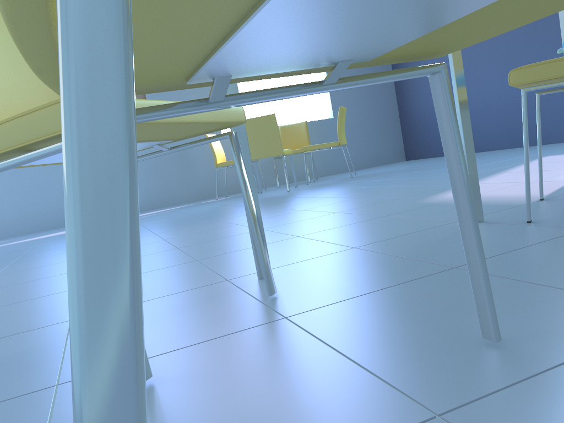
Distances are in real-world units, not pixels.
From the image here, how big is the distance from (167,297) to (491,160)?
3.32 meters

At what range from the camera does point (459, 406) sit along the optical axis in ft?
1.50

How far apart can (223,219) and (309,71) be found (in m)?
2.34

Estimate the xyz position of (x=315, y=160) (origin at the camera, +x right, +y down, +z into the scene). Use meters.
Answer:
(0.42, -0.64, 6.12)

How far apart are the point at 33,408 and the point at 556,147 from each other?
13.6ft

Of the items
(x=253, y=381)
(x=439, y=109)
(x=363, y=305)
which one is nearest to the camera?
(x=439, y=109)

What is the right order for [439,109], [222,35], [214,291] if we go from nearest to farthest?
[222,35] → [439,109] → [214,291]

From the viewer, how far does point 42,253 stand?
8.80ft

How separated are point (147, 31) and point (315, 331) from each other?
1.82 feet

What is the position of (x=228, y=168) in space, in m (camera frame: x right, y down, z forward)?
(-0.59, -0.48, 5.39)

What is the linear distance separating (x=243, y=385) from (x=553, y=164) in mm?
2498

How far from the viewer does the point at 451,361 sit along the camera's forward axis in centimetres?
55

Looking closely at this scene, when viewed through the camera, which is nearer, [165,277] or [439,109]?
[439,109]

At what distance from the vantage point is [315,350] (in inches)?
25.7

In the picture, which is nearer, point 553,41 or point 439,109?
point 439,109

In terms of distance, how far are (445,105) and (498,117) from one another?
4971 mm

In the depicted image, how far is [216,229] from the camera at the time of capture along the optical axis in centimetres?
231

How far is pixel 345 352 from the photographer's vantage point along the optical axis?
2.06 ft

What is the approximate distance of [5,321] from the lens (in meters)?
1.15

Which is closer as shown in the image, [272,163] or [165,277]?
[165,277]

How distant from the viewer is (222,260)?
4.79 feet

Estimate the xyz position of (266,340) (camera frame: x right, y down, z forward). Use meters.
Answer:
(-0.02, 0.19, 0.72)

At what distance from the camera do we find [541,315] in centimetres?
63
